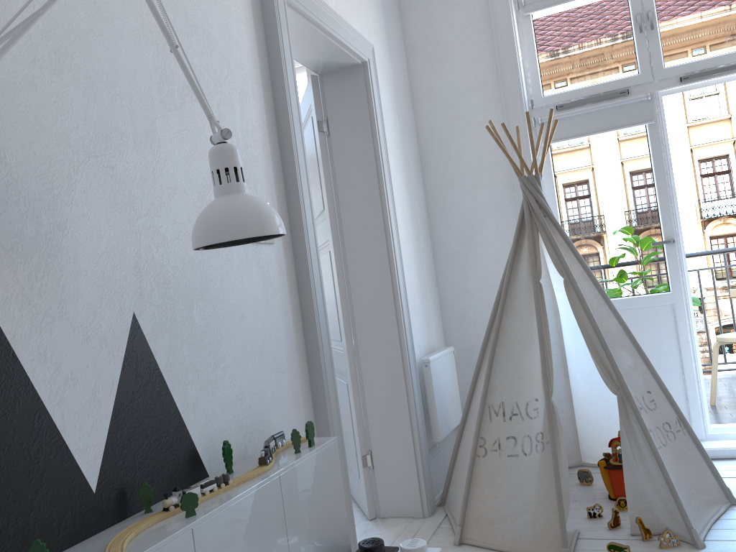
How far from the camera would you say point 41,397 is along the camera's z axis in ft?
3.73

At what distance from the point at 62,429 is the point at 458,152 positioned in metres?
2.80

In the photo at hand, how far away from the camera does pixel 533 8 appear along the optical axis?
11.5 feet

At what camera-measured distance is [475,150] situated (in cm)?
352

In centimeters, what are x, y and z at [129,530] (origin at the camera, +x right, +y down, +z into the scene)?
(-44, 46, 118)

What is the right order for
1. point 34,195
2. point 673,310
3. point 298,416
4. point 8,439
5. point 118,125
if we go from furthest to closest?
1. point 673,310
2. point 298,416
3. point 118,125
4. point 34,195
5. point 8,439

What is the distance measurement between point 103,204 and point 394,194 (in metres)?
1.94

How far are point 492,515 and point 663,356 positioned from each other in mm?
1442

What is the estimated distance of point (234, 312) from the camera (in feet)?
5.67

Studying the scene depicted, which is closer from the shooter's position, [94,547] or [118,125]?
[94,547]

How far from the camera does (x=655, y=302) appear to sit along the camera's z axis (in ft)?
10.9

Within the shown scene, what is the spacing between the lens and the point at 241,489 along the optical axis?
1.38 metres

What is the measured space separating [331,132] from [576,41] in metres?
1.51

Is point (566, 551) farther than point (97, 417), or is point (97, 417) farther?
point (566, 551)

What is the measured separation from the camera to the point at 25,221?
1.16 metres

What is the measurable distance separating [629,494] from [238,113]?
1.98 metres

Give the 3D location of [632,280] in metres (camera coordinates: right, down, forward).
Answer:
(1.40, 0.00, 3.37)

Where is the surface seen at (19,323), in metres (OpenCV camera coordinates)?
(-0.61, 0.07, 1.12)

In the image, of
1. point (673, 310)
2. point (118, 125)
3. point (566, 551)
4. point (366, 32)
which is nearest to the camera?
point (118, 125)

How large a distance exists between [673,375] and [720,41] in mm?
1702

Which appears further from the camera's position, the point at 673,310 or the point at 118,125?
the point at 673,310

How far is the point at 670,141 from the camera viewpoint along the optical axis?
2330 cm

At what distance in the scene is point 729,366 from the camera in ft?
75.1
